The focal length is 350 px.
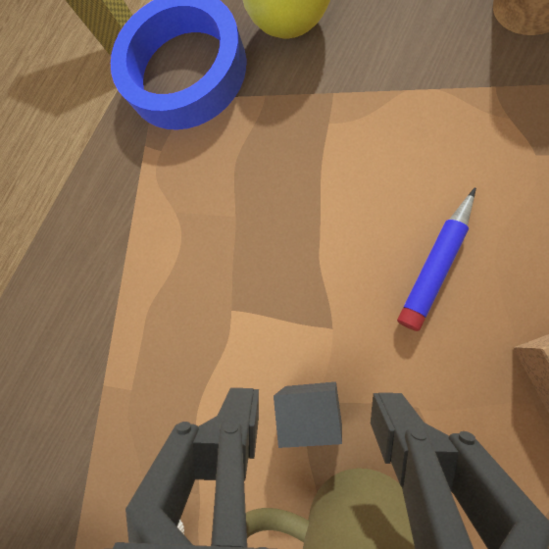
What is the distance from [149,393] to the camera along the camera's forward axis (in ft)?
0.80

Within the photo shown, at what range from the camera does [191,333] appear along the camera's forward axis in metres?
0.24

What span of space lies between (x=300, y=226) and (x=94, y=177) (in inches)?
6.98

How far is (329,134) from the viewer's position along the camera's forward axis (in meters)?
0.25

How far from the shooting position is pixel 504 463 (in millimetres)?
197

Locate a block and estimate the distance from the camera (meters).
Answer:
(308, 415), 0.182 meters

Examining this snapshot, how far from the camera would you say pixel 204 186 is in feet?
0.87

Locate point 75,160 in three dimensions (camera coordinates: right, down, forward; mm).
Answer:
(-727, -418, 1287)

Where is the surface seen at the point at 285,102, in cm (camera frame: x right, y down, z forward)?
(0.8, -13.0, 26.5)

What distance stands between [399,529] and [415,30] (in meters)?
0.31

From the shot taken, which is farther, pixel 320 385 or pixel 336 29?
pixel 336 29

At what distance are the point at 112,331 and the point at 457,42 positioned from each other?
1.069 ft

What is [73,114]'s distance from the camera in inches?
52.33

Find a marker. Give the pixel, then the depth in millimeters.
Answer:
(436, 267), 209 millimeters

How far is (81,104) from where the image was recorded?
52.36 inches

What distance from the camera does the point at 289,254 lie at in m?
0.24

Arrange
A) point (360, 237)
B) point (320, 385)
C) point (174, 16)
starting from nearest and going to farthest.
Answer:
point (320, 385)
point (360, 237)
point (174, 16)

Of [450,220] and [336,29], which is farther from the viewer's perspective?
[336,29]

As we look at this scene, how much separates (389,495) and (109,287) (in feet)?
0.75
